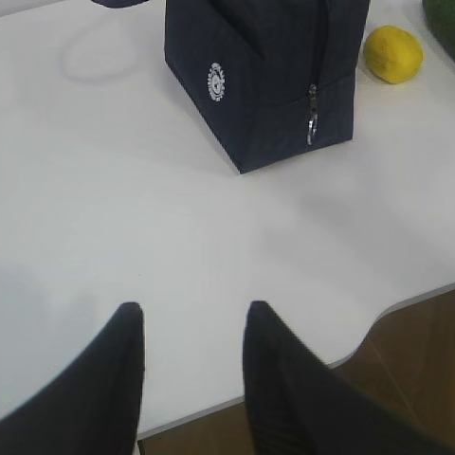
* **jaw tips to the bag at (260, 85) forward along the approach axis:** 12 inches.
